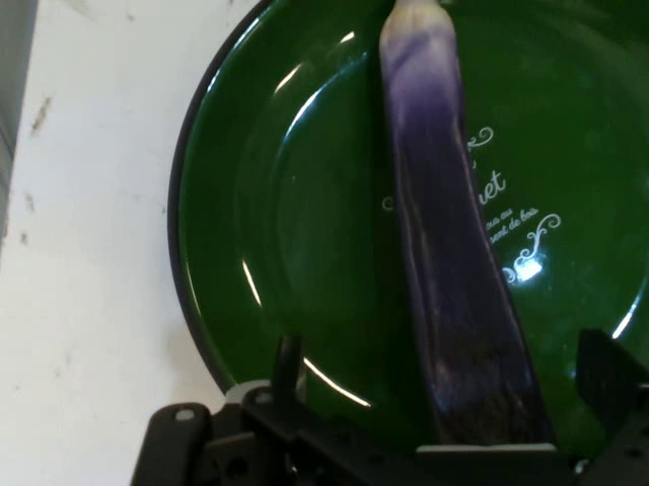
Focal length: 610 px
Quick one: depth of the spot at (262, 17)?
Roughly 240 millimeters from the viewpoint.
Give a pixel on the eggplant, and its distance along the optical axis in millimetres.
(447, 253), 211 millimeters
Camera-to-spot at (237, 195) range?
The spot at (237, 195) sits about 253 millimeters away.
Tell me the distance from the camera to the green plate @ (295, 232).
It's 254 millimeters away.
